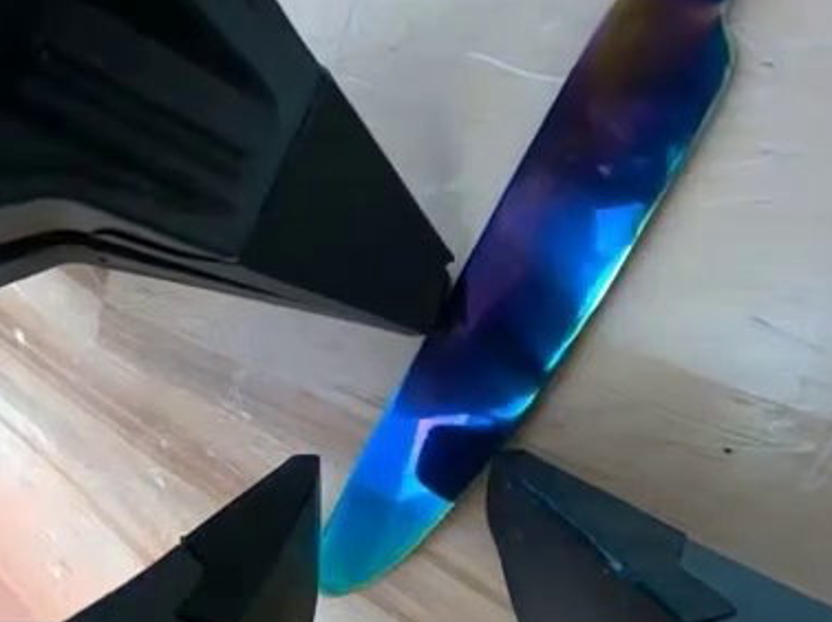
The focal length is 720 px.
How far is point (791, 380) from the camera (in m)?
0.077
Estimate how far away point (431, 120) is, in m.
0.106
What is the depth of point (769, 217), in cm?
7.8
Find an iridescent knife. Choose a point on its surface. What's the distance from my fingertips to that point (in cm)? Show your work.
Where the fingertips would meet: pixel (420, 491), depth ≈ 11.0 cm
Iridescent knife: pixel (596, 173), depth ≈ 8.8 cm
Ahead = object depth - fingertip depth = 8.8 - 11.0 = -2.2 cm
Right of the fingertips ≈ 2.0 cm
Down from the fingertips ≈ -4.3 cm
Total distance = √(ahead² + right² + down²) = √((-2.2)² + 2.0² + (-4.3)²) = 5.2 cm
